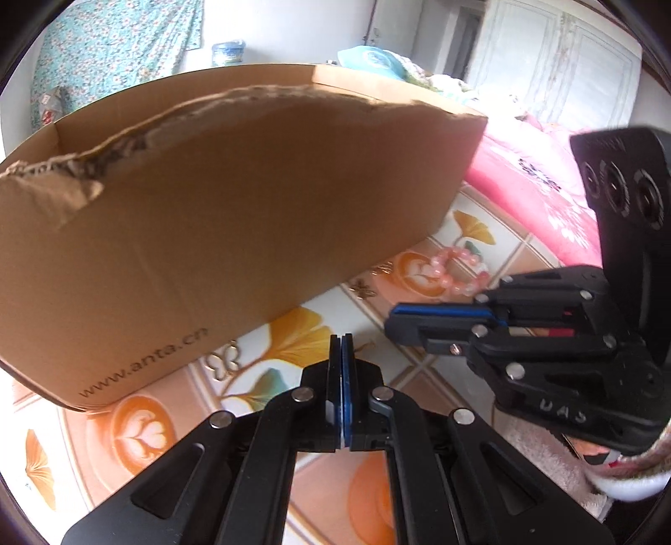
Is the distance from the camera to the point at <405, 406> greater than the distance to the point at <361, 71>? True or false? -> false
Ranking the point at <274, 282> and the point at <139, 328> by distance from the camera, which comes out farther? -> the point at <274, 282>
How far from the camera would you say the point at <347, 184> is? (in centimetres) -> ~9.7 cm
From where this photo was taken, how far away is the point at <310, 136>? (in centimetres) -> ~6.9 cm
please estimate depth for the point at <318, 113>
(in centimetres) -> ~6.4 cm
